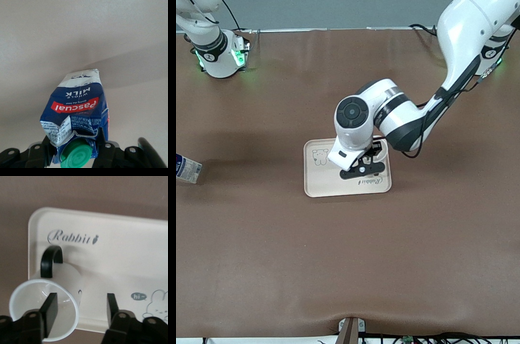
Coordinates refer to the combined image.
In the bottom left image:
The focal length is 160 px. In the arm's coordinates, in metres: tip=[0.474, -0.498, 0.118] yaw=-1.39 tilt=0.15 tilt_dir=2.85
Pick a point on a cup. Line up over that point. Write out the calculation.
Cup: at (66, 273)
Spot straight below the gripper: (90, 266)
Error right in the picture: about -0.033 m
Error up in the picture: about 0.003 m
Picture right, in the arm's axes = (cos(yaw), sin(yaw)) = (cos(-1.39), sin(-1.39)) = (0.180, -0.984)
Picture up, in the arm's axes = (-sin(yaw), cos(yaw)) = (0.984, 0.180)
Move = error right * picture right + error up * picture up = -0.033 * (0.180, -0.984) + 0.003 * (0.984, 0.180) = (-0.003, 0.033) m
New position = tip + move = (0.474, -0.498) + (-0.003, 0.033) = (0.471, -0.465) m
Length of the move = sqrt((-0.003)^2 + 0.033^2) = 0.033 m
Lined up already (within 0.02 m)? 0.033 >= 0.02, so no
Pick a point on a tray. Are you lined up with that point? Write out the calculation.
Tray: at (157, 253)
Spot straight below the gripper: (90, 266)
Error right in the picture: about 0.113 m
Error up in the picture: about 0.024 m
Picture right, in the arm's axes = (cos(yaw), sin(yaw)) = (cos(-1.39), sin(-1.39)) = (0.180, -0.984)
Picture up, in the arm's axes = (-sin(yaw), cos(yaw)) = (0.984, 0.180)
Move = error right * picture right + error up * picture up = 0.113 * (0.180, -0.984) + 0.024 * (0.984, 0.180) = (0.044, -0.107) m
New position = tip + move = (0.474, -0.498) + (0.044, -0.107) = (0.518, -0.605) m
Length of the move = sqrt(0.044^2 + (-0.107)^2) = 0.116 m
Lined up (within 0.02 m)? 0.116 >= 0.02, so no
